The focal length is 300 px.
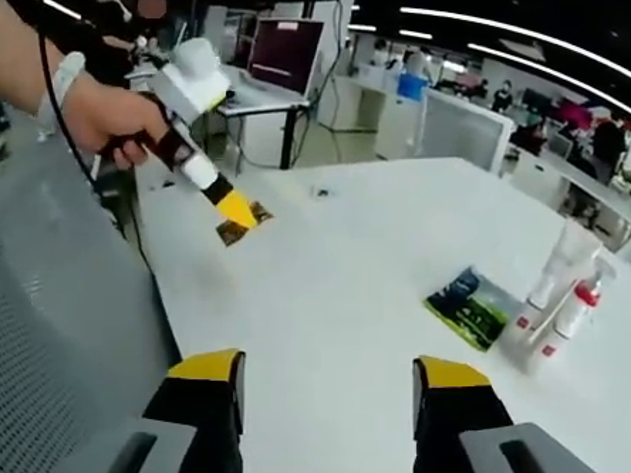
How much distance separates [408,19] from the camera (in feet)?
13.979

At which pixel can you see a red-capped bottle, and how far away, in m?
(569, 317), 0.246 m

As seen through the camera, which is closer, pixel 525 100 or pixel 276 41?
pixel 276 41

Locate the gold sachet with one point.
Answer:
(230, 232)

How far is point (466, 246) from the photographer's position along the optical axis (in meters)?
0.533

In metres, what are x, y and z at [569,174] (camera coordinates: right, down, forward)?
(2.085, -0.482, 1.779)

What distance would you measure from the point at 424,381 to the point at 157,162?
2.010m

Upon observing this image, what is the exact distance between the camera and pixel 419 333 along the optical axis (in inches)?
13.59

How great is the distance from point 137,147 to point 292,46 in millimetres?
668

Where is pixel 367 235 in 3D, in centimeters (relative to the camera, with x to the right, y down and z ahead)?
(8.9, -0.2, 50.9)

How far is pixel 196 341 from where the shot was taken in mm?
288

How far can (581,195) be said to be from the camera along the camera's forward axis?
256.0 cm

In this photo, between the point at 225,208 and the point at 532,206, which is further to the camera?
the point at 532,206

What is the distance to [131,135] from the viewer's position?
9.37 inches

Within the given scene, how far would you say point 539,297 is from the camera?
0.285m

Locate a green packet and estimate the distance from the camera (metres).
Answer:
(472,298), 0.403 metres

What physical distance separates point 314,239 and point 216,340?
9.23 inches

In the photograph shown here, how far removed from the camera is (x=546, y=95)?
349.0cm

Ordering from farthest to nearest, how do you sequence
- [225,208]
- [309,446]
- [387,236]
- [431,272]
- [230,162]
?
[230,162], [387,236], [431,272], [225,208], [309,446]

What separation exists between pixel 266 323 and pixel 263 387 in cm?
8.1
